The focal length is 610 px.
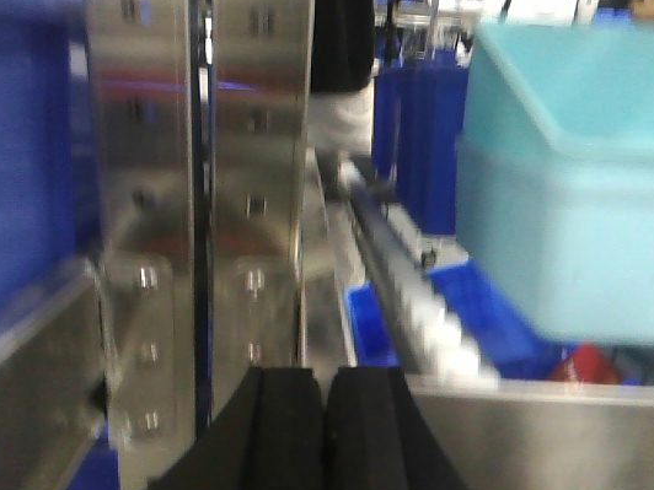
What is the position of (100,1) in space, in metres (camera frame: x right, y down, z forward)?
(-0.109, -0.118, 0.290)

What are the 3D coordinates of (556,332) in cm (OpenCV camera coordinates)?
(13.4, 5.1, 36.0)

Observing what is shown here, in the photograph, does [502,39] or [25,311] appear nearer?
[25,311]

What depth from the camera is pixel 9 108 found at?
0.269 metres

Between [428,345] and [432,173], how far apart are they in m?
0.242

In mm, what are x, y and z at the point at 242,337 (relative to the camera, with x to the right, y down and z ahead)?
(-52, 57, 377)

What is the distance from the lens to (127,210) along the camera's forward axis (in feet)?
1.051

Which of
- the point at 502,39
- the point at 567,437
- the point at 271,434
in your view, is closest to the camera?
the point at 271,434

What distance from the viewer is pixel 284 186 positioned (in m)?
0.332

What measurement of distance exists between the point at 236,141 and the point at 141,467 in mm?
227

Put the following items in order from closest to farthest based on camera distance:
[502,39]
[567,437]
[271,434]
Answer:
1. [271,434]
2. [567,437]
3. [502,39]

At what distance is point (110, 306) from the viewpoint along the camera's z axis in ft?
1.093

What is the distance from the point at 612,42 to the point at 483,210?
19.3cm

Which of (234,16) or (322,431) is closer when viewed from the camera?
(322,431)

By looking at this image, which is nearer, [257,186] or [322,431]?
[322,431]

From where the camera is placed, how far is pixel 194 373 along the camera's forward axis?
38.4cm

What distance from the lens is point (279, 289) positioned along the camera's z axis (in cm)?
35.1

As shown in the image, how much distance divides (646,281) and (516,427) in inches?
5.82

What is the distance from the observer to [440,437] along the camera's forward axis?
0.893 ft

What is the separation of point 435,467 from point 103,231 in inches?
11.01

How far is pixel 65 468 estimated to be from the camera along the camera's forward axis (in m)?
0.329

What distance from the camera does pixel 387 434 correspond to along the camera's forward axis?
3.72 inches
